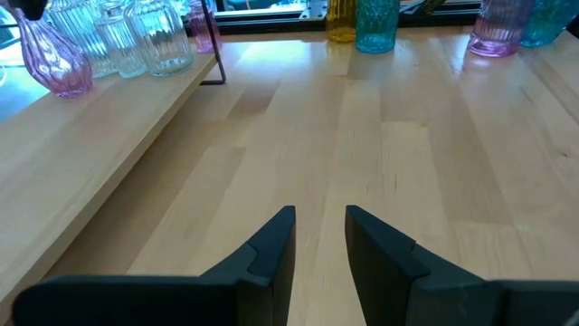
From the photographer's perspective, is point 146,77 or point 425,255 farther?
point 146,77

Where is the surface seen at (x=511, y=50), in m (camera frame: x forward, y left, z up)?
(0.403, -0.306, 0.161)

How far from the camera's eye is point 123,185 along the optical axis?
0.968 feet

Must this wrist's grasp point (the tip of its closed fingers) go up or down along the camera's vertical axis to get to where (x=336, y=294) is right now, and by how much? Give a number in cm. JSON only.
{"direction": "down", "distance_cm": 6.6}

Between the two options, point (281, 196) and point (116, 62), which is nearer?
point (281, 196)

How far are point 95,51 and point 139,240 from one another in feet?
0.904

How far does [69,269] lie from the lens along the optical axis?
0.229 metres

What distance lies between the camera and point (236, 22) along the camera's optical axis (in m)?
0.593

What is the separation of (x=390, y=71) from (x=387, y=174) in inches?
8.19

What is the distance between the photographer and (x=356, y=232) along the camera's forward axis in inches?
3.55

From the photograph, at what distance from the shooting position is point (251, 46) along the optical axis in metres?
0.537

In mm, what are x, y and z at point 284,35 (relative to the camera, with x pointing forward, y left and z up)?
(563, 14, 251)

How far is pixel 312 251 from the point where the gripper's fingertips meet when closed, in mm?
118

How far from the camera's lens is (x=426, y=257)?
2.63 inches

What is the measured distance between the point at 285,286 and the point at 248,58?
1.579ft

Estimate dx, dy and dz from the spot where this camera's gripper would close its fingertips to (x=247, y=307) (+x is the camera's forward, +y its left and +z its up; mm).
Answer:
(-71, 16, 0)

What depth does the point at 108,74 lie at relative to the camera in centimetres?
39.6

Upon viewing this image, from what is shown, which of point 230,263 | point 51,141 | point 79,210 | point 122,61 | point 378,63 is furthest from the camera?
point 378,63

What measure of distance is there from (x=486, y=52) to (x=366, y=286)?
45.7 centimetres

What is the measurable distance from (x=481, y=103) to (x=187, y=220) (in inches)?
13.26

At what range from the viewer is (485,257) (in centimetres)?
20.0

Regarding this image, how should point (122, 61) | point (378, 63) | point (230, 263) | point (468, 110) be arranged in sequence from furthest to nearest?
point (378, 63) > point (122, 61) > point (468, 110) > point (230, 263)

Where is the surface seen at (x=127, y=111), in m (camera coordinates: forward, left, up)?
(0.315, 0.179, 0.059)

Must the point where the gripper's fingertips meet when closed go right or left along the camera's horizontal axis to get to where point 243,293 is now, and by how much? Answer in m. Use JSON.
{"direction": "left", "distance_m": 0.016}

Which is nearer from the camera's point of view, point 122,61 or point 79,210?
point 79,210

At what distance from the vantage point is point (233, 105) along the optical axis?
388 millimetres

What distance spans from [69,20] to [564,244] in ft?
1.722
